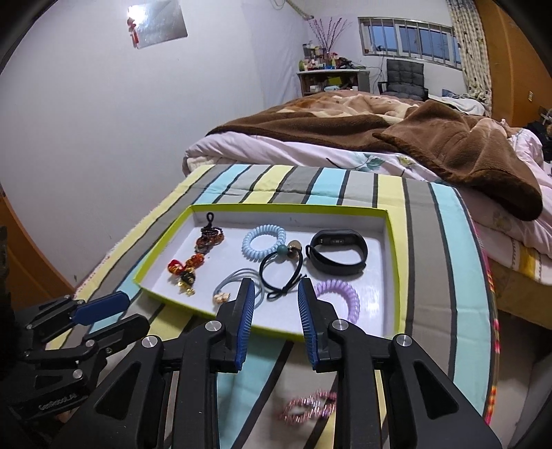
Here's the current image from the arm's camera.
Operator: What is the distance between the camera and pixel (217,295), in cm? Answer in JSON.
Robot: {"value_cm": 20.0}
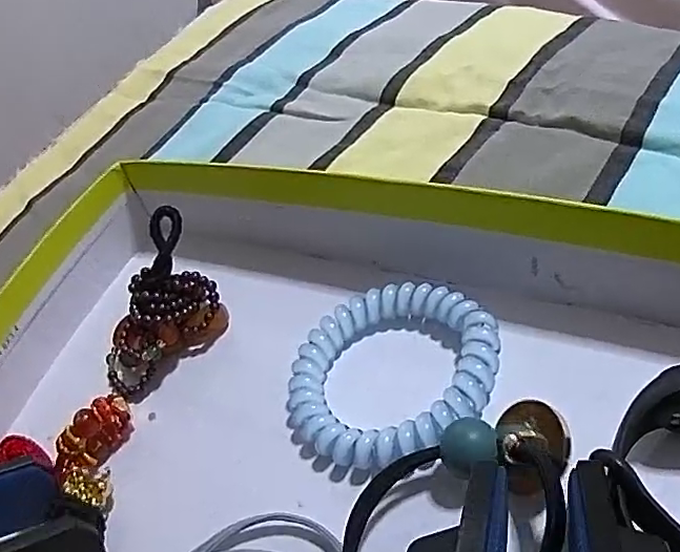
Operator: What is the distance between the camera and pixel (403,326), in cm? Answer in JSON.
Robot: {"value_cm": 17.3}
